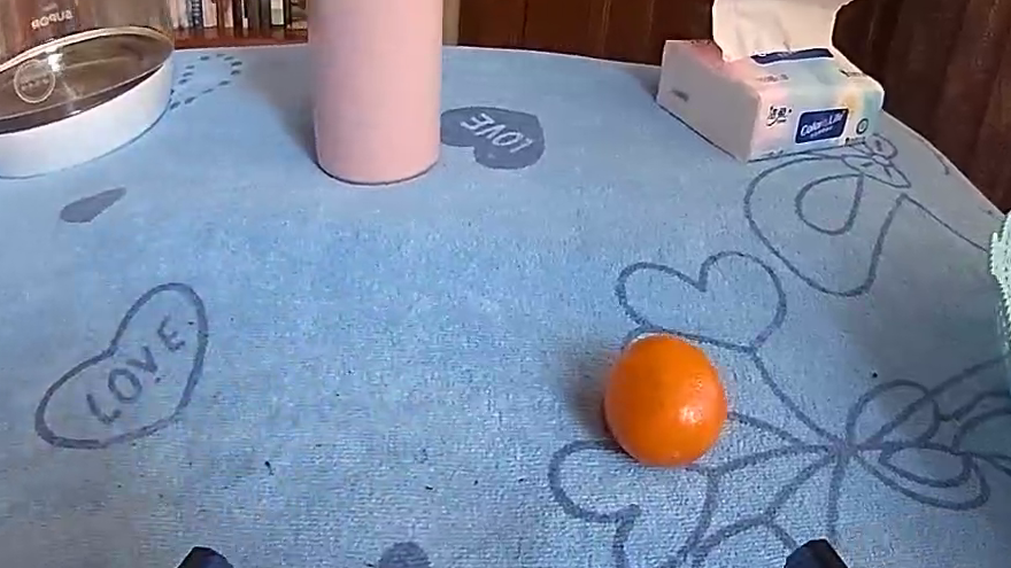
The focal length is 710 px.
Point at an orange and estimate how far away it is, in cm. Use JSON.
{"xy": [665, 395], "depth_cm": 20.1}
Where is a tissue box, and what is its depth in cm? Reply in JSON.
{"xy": [787, 100], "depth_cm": 36.9}
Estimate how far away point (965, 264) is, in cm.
32.5
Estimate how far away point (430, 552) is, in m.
0.186
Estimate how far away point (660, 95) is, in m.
0.438
